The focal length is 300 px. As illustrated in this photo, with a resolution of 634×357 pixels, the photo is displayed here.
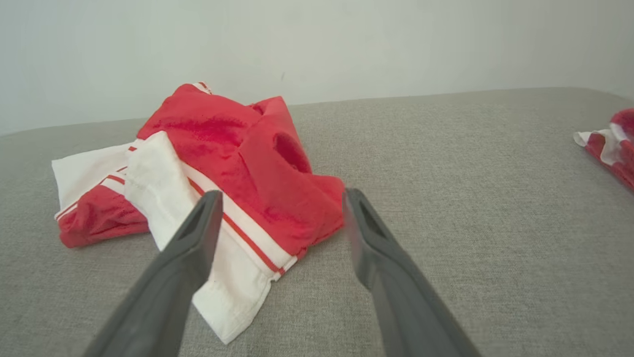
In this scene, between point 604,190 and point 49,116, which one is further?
point 49,116

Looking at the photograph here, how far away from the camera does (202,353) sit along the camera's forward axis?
0.152 meters

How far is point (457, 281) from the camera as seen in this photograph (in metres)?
0.177

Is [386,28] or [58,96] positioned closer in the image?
[386,28]

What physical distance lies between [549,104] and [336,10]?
0.353 meters

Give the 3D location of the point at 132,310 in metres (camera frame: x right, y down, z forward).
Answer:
(-0.041, 0.029, 0.061)

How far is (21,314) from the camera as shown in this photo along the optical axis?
0.175 metres

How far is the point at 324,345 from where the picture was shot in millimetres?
153

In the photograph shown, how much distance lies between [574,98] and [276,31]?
455mm

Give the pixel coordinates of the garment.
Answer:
(225, 143)

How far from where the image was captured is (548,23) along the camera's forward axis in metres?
0.518

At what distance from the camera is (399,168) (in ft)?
0.874

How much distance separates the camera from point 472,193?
0.236 m

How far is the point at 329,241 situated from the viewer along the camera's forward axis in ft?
0.672

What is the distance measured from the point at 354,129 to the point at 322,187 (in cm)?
15.0

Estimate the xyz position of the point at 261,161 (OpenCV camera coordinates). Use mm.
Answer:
(-33, -11, 181)

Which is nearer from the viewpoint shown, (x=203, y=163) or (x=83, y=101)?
(x=203, y=163)

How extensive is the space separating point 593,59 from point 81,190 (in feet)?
2.526
